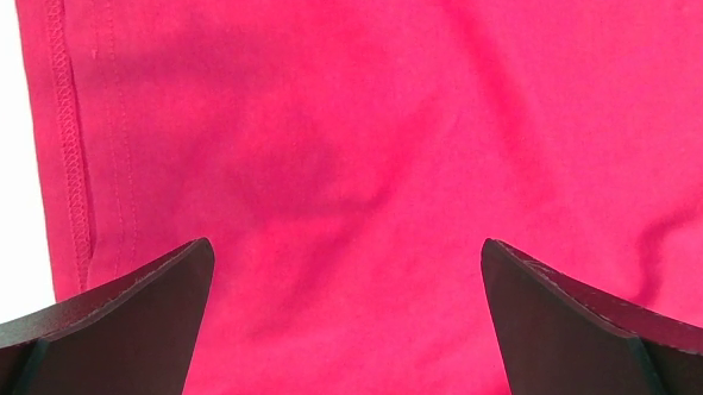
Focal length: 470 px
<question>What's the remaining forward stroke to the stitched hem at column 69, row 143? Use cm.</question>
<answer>7.4</answer>
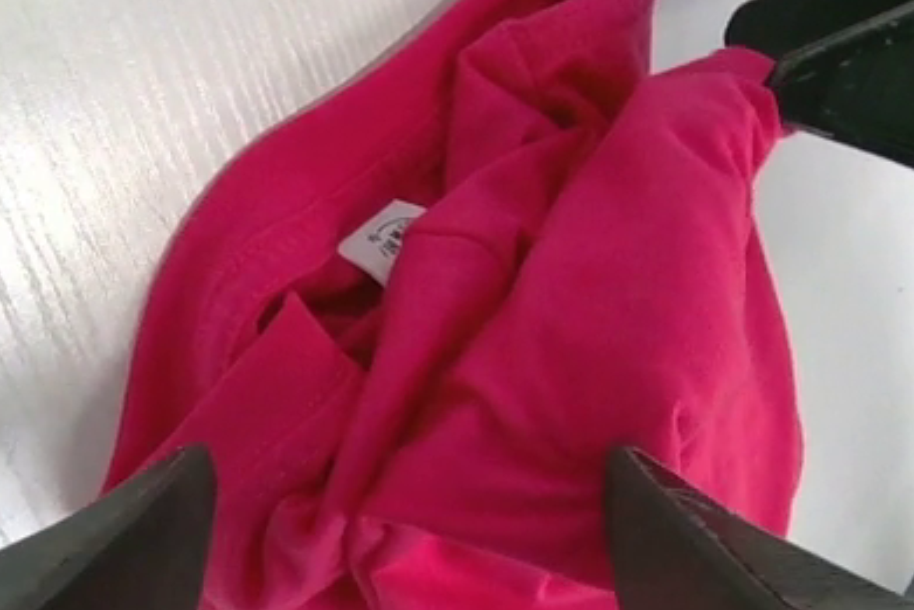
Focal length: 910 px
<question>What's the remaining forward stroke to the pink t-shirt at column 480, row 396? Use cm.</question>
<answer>1.8</answer>
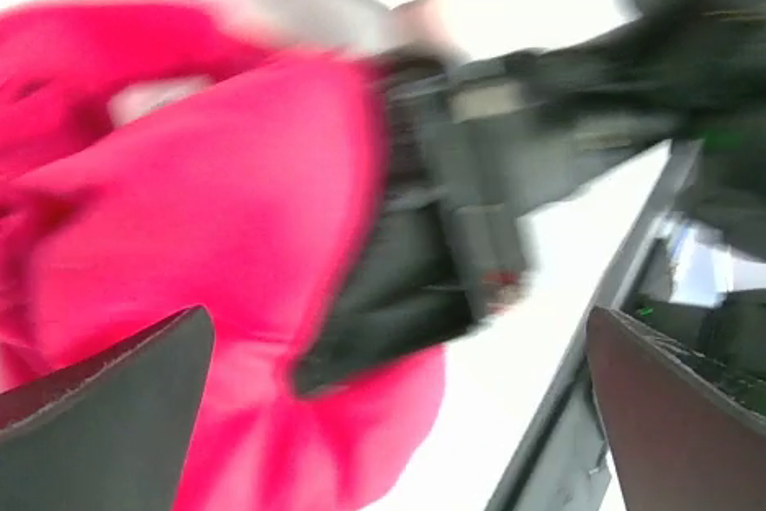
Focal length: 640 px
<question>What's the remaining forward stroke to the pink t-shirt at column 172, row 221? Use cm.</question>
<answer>3.6</answer>
